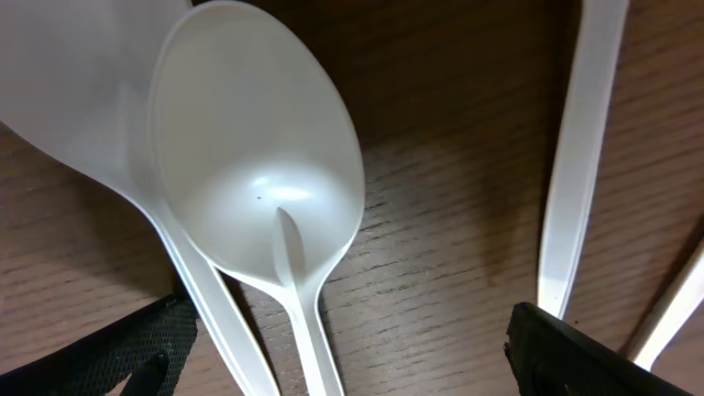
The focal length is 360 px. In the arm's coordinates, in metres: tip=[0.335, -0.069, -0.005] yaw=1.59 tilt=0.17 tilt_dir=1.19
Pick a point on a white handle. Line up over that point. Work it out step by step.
White handle: at (680, 300)
Spot straight below the gripper: (343, 303)
Error right in the picture ≈ 0.110 m
Error up in the picture ≈ -0.009 m
Picture right, in the arm's axes = (cos(yaw), sin(yaw)) = (cos(1.59), sin(1.59)) = (-0.019, 1.000)
Picture up, in the arm's axes = (-sin(yaw), cos(yaw)) = (-1.000, -0.019)
Move = error right × picture right + error up × picture up = 0.110 × (-0.019, 1.000) + (-0.009) × (-1.000, -0.019) = (0.007, 0.110) m
Goal = tip + move = (0.335, -0.069) + (0.007, 0.110) = (0.342, 0.041) m
Distance to move = √(0.007² + 0.110²) = 0.110 m
Lined up before the move (within 0.02 m)? 0.110 ≥ 0.02, so no
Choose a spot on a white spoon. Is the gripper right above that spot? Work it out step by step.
White spoon: at (257, 149)
Spot straight below the gripper: (343, 303)
Error right in the picture ≈ -0.018 m
Error up in the picture ≈ 0.049 m
Picture right, in the arm's axes = (cos(yaw), sin(yaw)) = (cos(1.59), sin(1.59)) = (-0.019, 1.000)
Picture up, in the arm's axes = (-sin(yaw), cos(yaw)) = (-1.000, -0.019)
Move = error right × picture right + error up × picture up = -0.018 × (-0.019, 1.000) + 0.049 × (-1.000, -0.019) = (-0.049, -0.019) m
Goal = tip + move = (0.335, -0.069) + (-0.049, -0.019) = (0.286, -0.088) m
Distance to move = √((-0.049)² + (-0.019)²) = 0.053 m
Lined up (within 0.02 m)? 0.053 ≥ 0.02, so no
